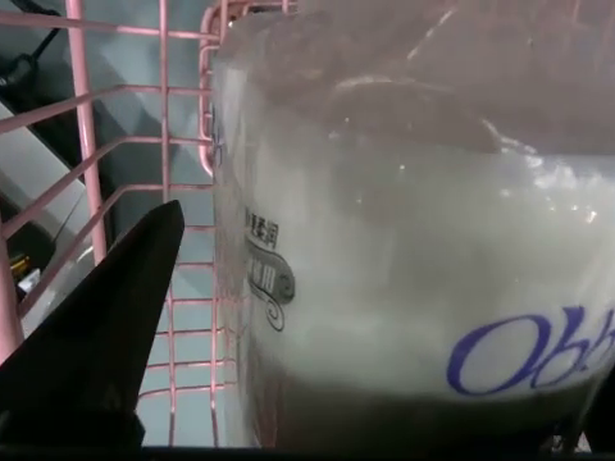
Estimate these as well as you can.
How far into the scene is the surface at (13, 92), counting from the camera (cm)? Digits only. 55.5
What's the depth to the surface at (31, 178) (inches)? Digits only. 22.2
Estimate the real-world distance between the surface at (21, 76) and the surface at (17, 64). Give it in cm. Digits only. 1.8
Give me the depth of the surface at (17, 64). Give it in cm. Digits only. 54.9
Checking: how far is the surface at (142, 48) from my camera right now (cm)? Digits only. 66.9
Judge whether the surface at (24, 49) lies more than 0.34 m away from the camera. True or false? true
